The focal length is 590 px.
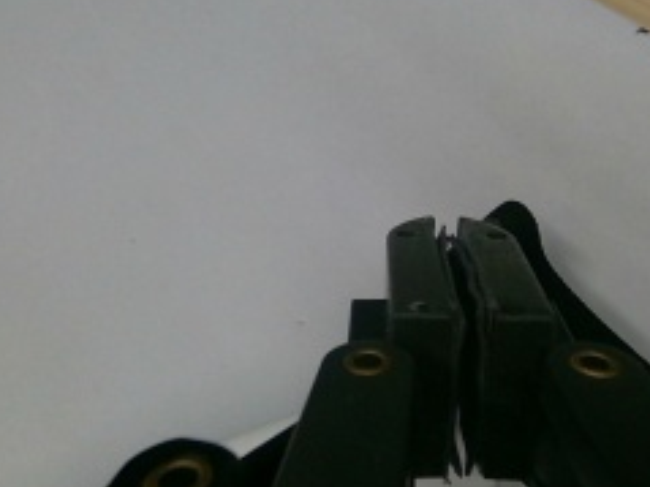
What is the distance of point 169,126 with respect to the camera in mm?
180

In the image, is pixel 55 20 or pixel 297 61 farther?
pixel 55 20

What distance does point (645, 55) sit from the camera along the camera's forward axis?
0.518 ft

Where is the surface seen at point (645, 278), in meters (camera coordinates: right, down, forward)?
(0.073, 0.008, 0.127)

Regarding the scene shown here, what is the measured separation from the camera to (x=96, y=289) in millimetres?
156

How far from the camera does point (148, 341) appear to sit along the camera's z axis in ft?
0.478

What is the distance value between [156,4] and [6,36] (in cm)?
5.5

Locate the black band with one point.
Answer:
(531, 235)

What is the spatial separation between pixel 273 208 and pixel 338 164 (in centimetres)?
2.1

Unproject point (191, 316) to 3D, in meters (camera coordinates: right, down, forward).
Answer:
(-0.032, 0.018, 0.147)

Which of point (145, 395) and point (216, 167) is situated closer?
point (145, 395)

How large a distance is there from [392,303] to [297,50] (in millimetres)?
127

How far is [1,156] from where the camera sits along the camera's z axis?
7.40 inches

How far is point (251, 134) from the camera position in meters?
0.172

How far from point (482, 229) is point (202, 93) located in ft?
0.379

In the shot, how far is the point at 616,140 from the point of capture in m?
0.146

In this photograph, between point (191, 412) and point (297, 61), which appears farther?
point (297, 61)

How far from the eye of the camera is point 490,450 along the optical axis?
0.254 feet
